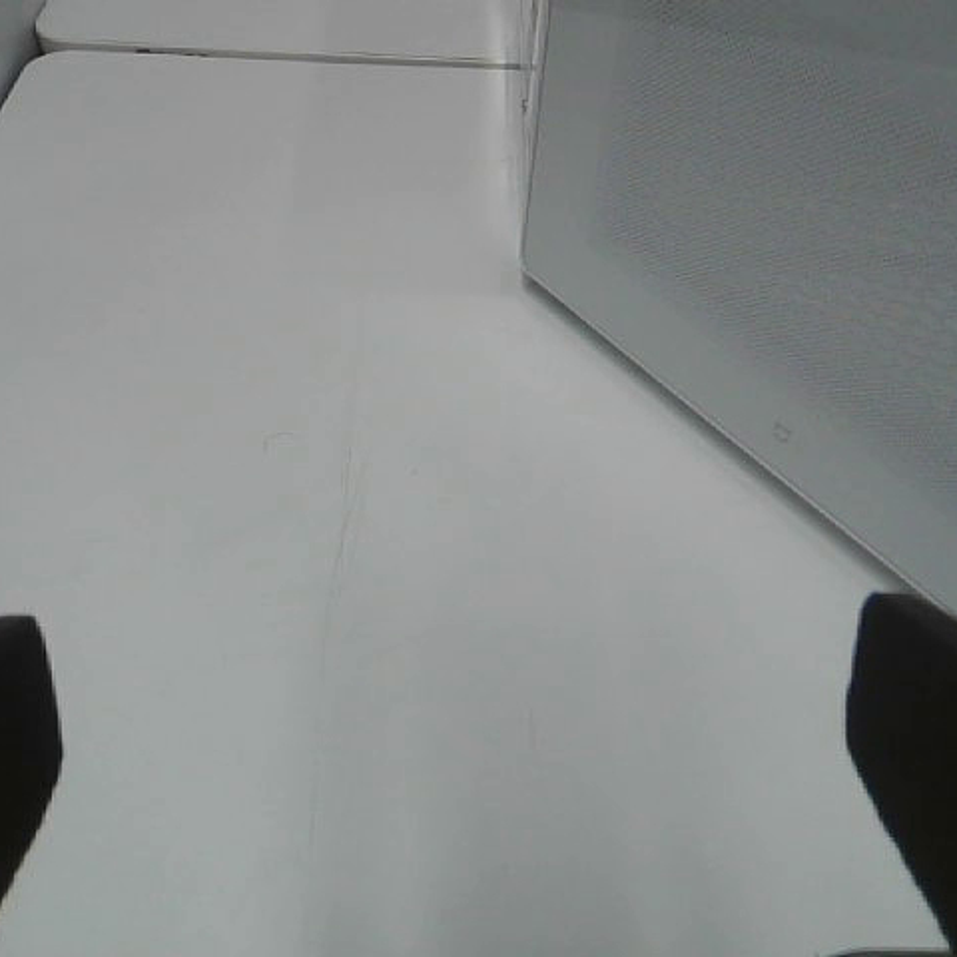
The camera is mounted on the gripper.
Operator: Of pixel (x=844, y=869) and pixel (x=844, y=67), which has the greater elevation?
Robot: pixel (x=844, y=67)
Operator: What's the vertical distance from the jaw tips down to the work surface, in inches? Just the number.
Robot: 9.4
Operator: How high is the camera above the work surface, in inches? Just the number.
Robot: 13.8
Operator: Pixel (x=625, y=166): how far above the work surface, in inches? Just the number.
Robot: 3.9
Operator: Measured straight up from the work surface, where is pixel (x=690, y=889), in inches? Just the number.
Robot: 0.0
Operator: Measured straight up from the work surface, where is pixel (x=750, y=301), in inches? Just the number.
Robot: 3.1
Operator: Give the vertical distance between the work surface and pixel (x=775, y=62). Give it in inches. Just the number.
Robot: 6.9
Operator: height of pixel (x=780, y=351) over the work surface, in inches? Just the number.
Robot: 2.6
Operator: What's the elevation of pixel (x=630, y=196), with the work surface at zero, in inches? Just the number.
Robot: 3.4
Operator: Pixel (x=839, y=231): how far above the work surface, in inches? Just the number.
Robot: 5.2
